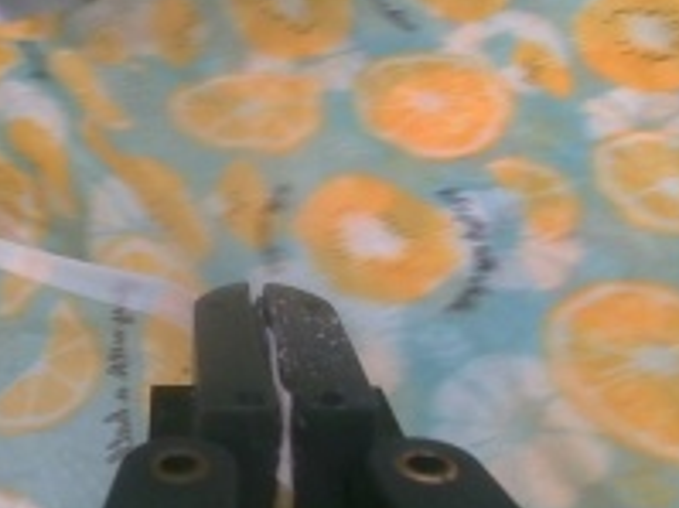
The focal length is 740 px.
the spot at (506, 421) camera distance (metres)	0.193
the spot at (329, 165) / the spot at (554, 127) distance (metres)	0.077
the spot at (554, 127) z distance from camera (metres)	0.262
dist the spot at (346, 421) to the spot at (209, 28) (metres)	0.217
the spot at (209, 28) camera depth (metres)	0.268
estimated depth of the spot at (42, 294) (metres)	0.182
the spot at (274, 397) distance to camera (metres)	0.084
